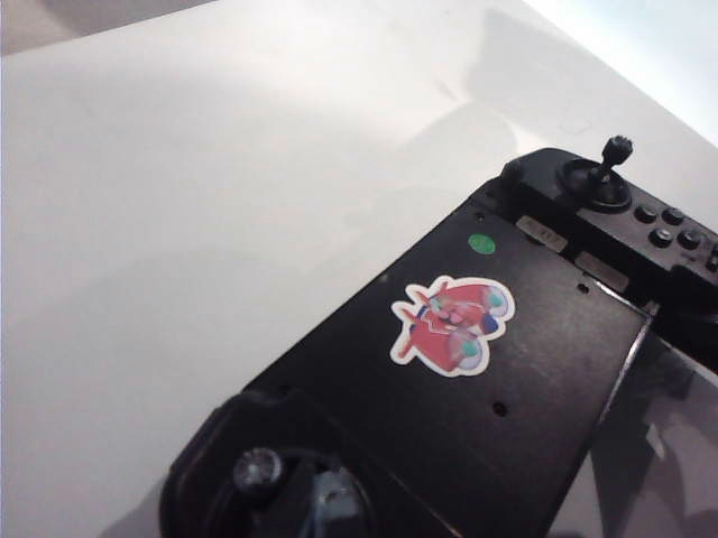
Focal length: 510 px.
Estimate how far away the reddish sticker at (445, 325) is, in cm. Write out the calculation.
True size ≈ 3.4 cm
Endpoints: (403, 323), (505, 330)
Size in the image = √((505 − 403)² + (330 − 323)²) = 102 px
Depth = focal length × true size ÷ size in the image = 510 × 3.4 ÷ 102 = 17.0 cm
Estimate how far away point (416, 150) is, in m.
0.247
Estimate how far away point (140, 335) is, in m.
0.154
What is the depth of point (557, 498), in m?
0.136
